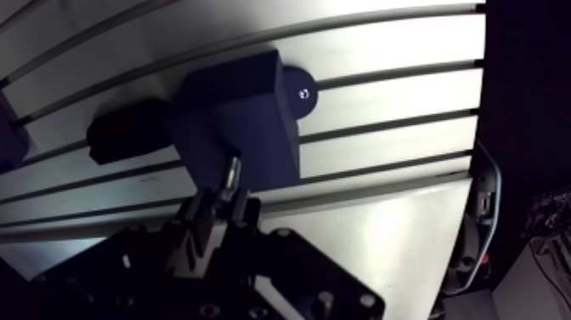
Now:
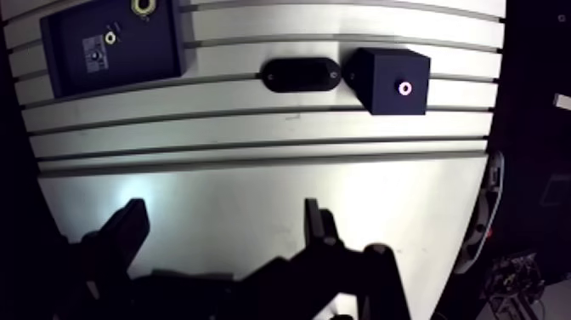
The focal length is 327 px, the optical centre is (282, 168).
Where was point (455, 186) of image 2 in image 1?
[421, 222]
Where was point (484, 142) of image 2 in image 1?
[467, 159]
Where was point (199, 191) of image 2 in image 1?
hidden
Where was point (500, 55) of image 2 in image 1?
[482, 16]
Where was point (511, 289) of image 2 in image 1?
[553, 228]
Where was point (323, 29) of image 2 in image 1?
[130, 63]
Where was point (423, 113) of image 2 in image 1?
[297, 182]
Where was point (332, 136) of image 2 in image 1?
hidden
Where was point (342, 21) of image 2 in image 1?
[151, 40]
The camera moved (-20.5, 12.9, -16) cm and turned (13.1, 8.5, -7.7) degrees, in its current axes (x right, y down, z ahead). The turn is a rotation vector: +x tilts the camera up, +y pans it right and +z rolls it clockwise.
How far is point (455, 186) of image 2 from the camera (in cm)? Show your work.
Same point in image 1: (421, 222)
Lens distortion: too large to triangulate
Depth: about 50.7 cm
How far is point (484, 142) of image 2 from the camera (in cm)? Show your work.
Same point in image 1: (467, 159)
Lens distortion: too large to triangulate
Depth: about 47.9 cm
